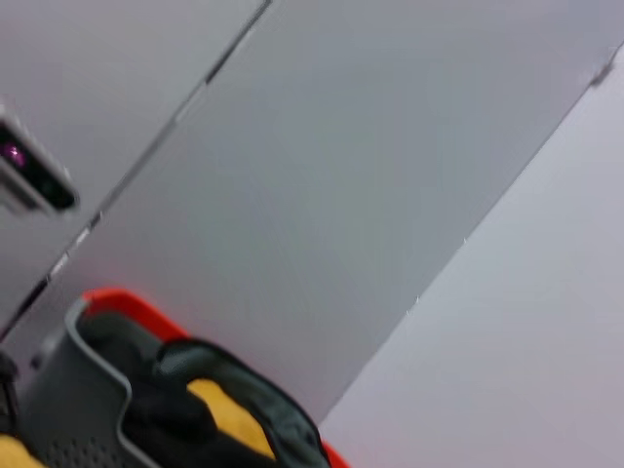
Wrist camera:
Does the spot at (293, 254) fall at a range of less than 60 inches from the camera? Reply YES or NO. YES.
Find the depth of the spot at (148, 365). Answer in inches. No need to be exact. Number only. 23
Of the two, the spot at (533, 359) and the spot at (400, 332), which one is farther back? spot at (400, 332)
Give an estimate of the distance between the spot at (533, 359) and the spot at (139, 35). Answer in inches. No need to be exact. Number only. 21
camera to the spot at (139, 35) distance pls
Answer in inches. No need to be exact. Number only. 25
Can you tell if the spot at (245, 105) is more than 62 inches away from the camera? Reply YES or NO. NO.
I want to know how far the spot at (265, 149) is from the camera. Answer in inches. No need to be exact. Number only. 27
